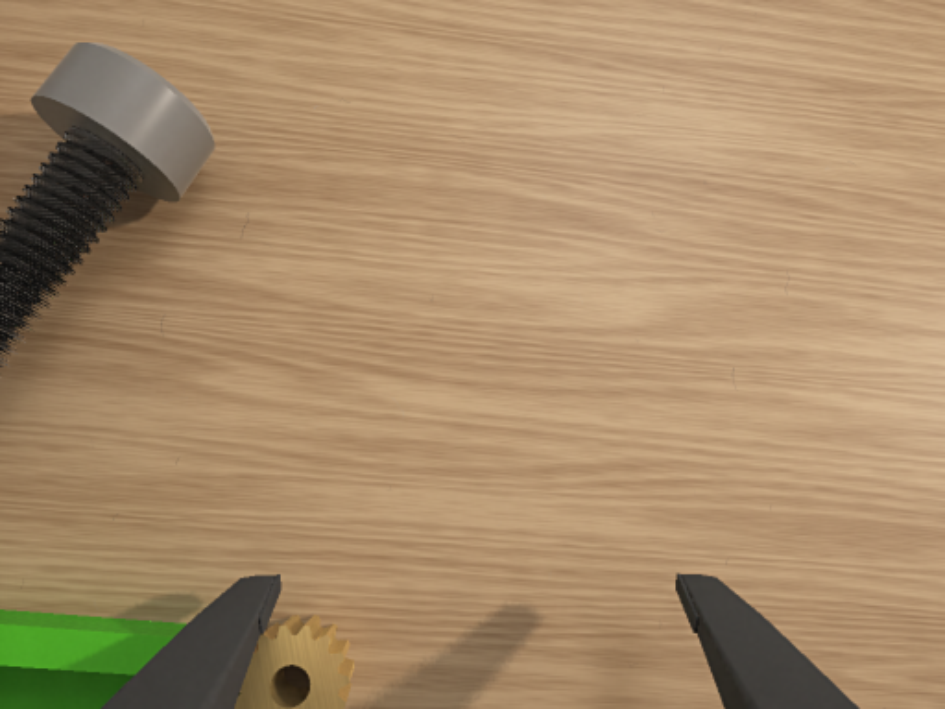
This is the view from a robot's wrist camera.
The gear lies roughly 40 mm from the fingertips.
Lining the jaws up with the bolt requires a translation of 89 mm to the left and 86 mm up.
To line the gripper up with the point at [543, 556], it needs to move 17 mm to the right.
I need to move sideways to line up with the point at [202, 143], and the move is 68 mm to the left.
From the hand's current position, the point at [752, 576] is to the right.
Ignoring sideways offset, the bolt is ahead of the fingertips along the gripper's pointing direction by 36 mm.
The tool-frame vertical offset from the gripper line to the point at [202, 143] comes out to 91 mm up.
